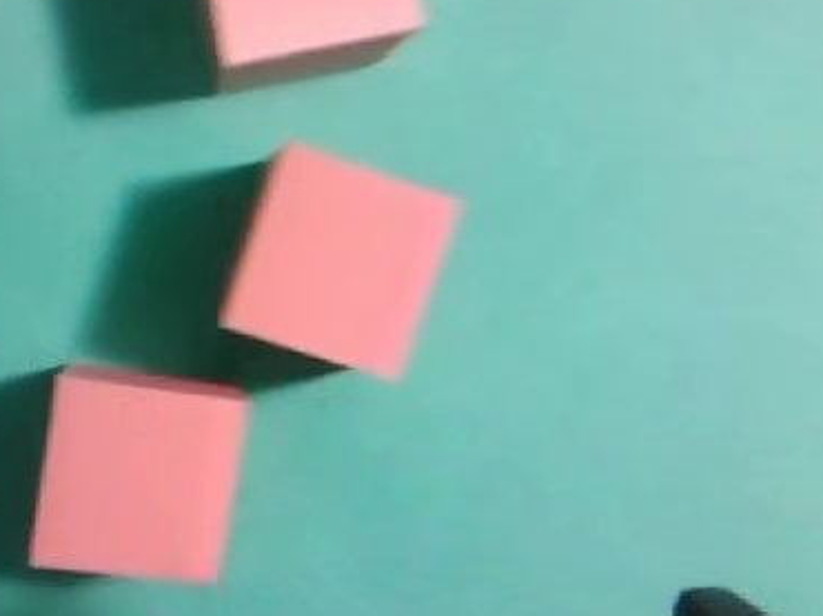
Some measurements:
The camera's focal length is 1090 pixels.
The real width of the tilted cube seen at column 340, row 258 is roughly 3.0 cm.
